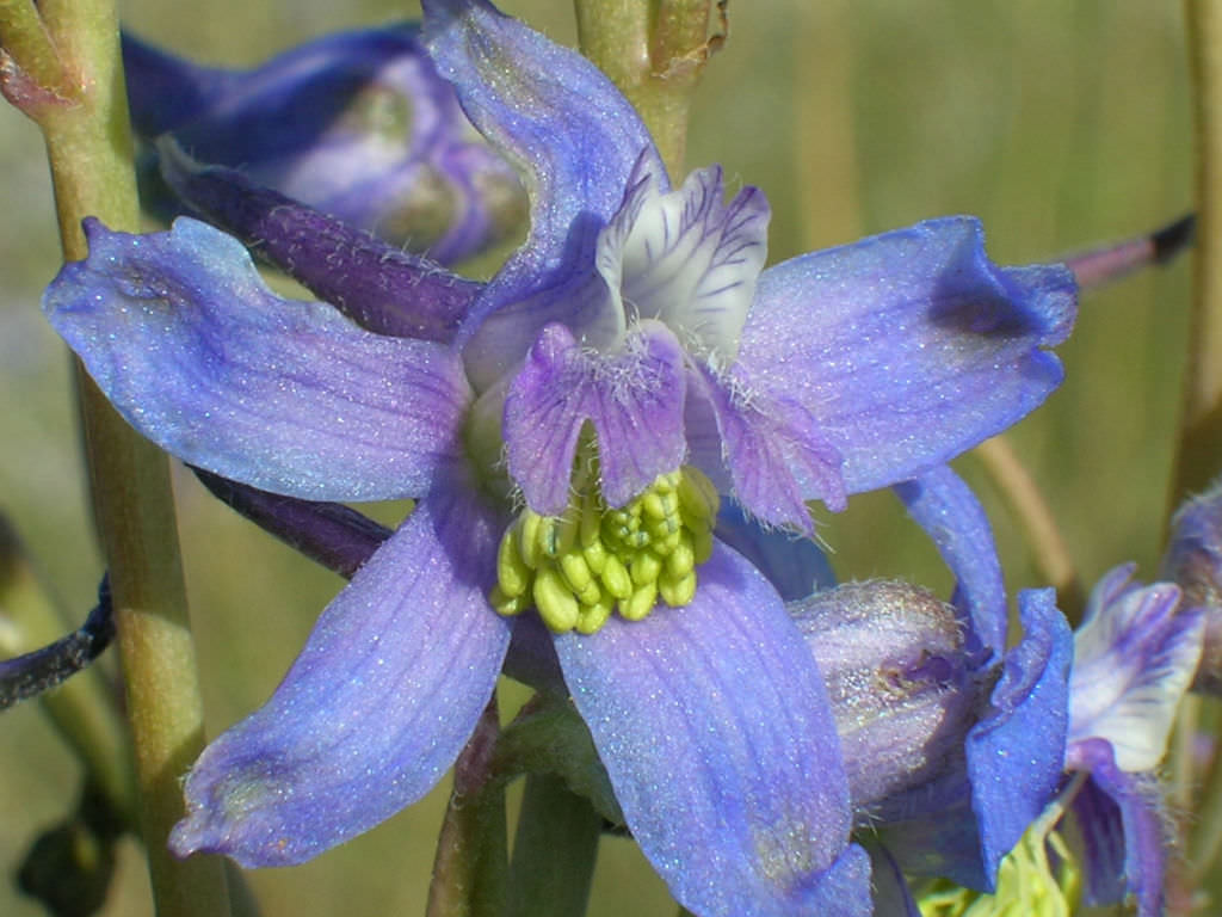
Q: What does the purple veined petal at <255, 369> measure lengthwise? No need to be exact. Answer in a sentence.
A: It comes to about 11 mm.
Q: width of the flower bud at <337, 139>? No need to be exact. Tell me briefly.
A: Somewhere near 7 mm.
Q: whats closer to the camera the flower bud at <337, 139> or the flower center at <609, 554>
Answer in a sentence.
A: The flower center is closer to the camera.
Q: From this vantage point, how far off is the white flower part at <1130, 666>? No need to be exact. Answer in a sentence.
A: It's roughly 73 mm from the lens.
